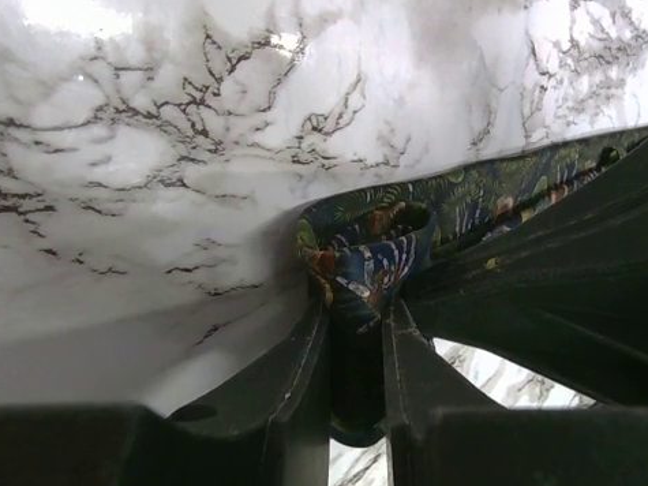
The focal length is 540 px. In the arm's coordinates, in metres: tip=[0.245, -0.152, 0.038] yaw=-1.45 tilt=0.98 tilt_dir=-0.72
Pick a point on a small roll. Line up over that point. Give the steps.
Small roll: at (358, 250)
Spot straight below the gripper: (300, 287)
Error right in the picture ≈ -0.014 m (measured in the arm's xy plane; from this camera angle, the point appears right of the landing spot)
Error up in the picture ≈ 0.023 m
Picture right, in the arm's axes = (cos(yaw), sin(yaw)) = (cos(-1.45), sin(-1.45)) = (0.121, -0.993)
Picture up, in the arm's axes = (-sin(yaw), cos(yaw)) = (0.993, 0.121)
Move = error right × picture right + error up × picture up = -0.014 × (0.121, -0.993) + 0.023 × (0.993, 0.121) = (0.021, 0.017) m
Target = tip + move = (0.245, -0.152) + (0.021, 0.017) = (0.266, -0.135) m
Distance to move = √(0.021² + 0.017²) = 0.027 m
Lined up before moving (within 0.02 m)? 0.027 ≥ 0.02, so no
